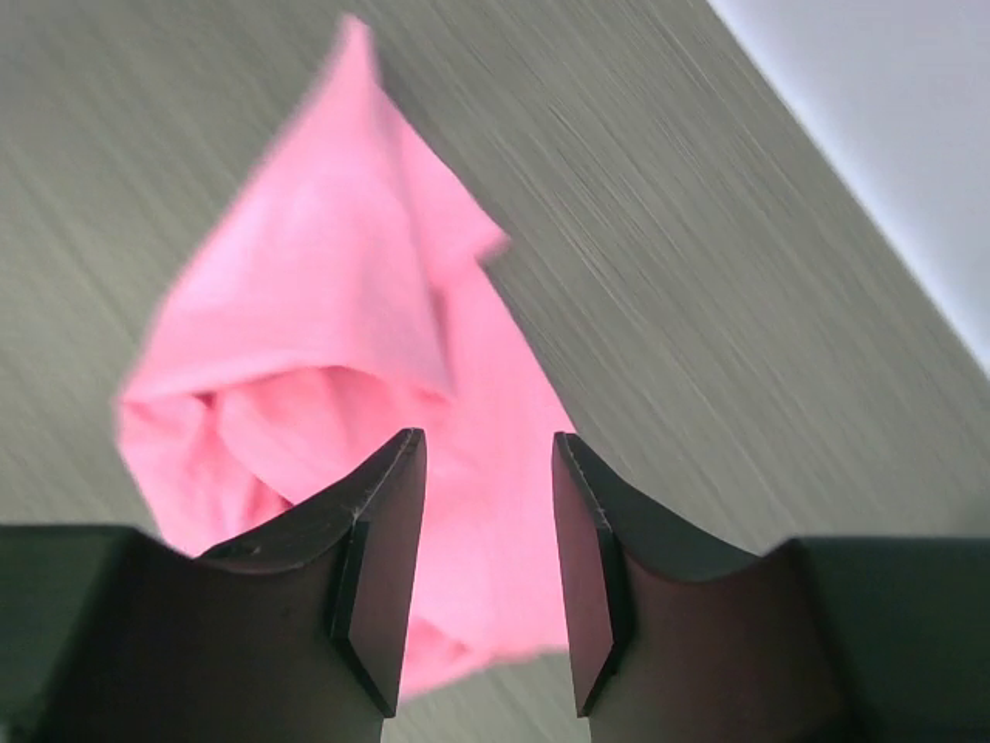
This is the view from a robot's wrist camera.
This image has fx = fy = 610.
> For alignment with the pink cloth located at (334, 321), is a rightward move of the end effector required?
nope
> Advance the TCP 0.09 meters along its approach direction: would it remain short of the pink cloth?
yep
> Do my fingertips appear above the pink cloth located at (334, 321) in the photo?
nope
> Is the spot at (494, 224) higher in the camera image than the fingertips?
yep
